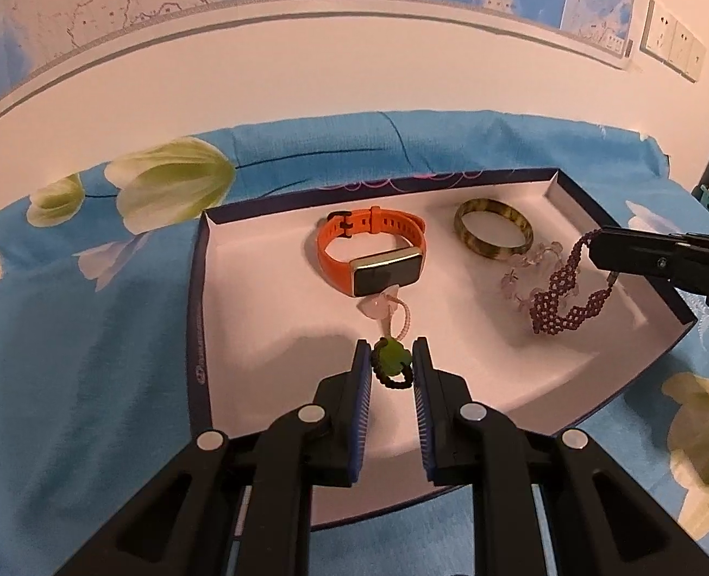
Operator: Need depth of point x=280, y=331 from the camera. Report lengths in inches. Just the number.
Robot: 6.9
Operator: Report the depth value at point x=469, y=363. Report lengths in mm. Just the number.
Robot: 166
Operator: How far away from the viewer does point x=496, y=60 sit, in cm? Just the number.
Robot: 25.2
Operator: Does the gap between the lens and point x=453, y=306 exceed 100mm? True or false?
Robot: true
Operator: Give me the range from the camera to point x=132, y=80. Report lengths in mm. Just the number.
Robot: 191
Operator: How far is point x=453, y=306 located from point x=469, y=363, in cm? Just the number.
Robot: 3.7
